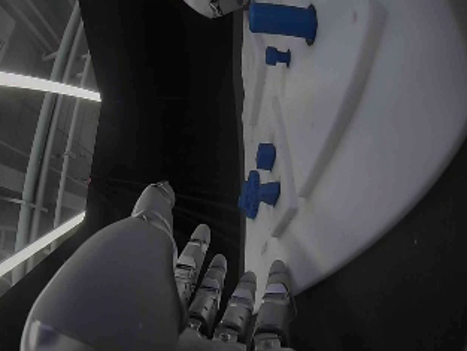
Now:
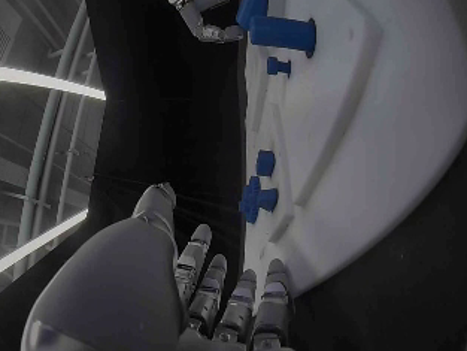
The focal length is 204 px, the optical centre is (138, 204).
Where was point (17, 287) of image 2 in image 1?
[15, 292]
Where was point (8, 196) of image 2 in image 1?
[4, 201]
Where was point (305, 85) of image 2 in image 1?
[305, 74]
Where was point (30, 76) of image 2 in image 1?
[25, 80]
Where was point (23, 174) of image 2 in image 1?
[19, 178]
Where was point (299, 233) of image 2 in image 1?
[301, 228]
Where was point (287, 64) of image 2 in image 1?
[286, 54]
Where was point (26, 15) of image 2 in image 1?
[19, 19]
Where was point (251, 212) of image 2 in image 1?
[251, 208]
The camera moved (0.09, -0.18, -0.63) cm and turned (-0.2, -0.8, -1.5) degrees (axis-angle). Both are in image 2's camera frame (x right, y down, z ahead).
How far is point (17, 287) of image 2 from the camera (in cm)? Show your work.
Match in image 1: (15, 292)
Lens distortion: too large to triangulate
Estimated depth ~ 95.3 cm
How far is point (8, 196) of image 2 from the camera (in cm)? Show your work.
Match in image 1: (4, 201)
Lens distortion: too large to triangulate
Estimated depth ~ 227.8 cm
